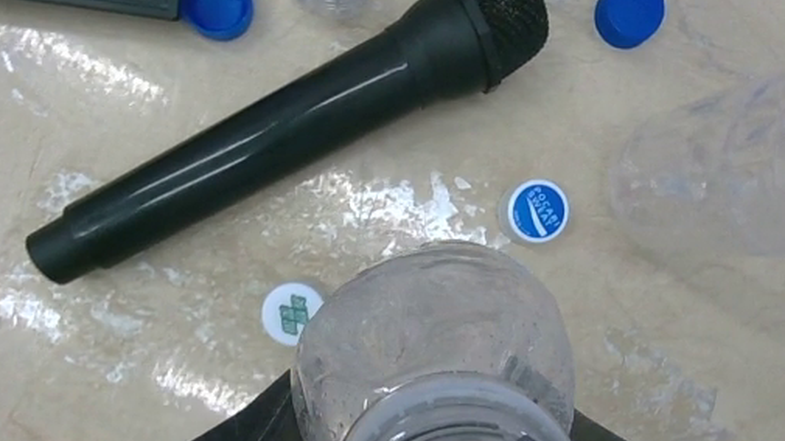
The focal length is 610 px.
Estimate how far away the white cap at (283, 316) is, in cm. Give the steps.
Real size: about 2.7 cm
Endpoints: (271, 336), (304, 285)
Size in pixels = sqrt((304 - 271)^2 + (336 - 285)^2) = 61 px
Distance from the camera = focal length * real size / size in pixels = 610 * 2.7 / 61 = 27.0 cm
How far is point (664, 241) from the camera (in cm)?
27.2
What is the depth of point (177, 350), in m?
0.280
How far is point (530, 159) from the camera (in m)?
0.293
